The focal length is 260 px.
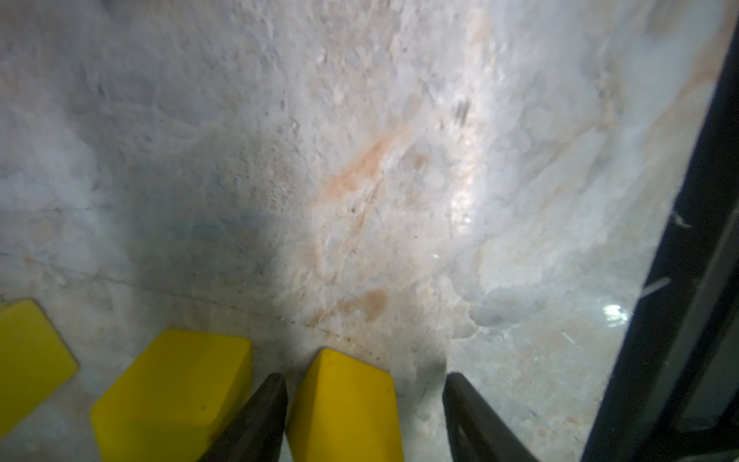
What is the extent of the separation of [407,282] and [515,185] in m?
0.043

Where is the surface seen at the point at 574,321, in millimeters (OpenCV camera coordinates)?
(76, 30, 94)

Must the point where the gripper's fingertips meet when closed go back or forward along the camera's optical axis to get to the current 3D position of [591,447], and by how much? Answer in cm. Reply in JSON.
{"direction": "forward", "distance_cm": 2.9}

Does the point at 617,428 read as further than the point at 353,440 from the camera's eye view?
Yes

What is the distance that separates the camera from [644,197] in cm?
7.9

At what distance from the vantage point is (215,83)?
0.067m

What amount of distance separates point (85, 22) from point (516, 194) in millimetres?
119

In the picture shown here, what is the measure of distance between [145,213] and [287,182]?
4.4cm

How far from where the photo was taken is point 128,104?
0.221ft

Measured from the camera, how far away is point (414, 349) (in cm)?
9.6

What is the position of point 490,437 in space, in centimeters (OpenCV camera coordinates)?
(3.2, 4.8, 6.5)

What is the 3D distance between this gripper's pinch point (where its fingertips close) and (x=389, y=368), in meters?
0.010

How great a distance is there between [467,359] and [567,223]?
2.22 inches

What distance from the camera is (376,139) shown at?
0.072m

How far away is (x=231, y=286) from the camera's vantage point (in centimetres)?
8.5

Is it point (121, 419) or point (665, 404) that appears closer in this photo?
point (121, 419)

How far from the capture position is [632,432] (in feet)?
0.381

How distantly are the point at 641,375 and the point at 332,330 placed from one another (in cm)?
13.0

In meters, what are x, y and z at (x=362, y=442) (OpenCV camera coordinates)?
(-0.001, 0.056, 0.074)

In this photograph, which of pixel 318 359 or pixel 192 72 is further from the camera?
pixel 318 359

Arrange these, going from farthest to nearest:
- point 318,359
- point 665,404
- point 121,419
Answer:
point 665,404, point 318,359, point 121,419

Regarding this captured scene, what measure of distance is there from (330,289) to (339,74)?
6.0 cm

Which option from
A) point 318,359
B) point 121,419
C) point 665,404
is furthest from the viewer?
point 665,404

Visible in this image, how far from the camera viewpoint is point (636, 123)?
72mm

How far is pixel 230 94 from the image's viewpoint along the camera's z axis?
6.8 centimetres

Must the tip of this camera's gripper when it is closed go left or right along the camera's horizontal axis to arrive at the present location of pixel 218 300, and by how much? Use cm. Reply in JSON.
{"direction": "left", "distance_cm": 4.9}

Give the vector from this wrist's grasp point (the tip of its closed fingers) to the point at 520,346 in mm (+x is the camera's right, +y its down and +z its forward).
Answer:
(58, -11, 2)
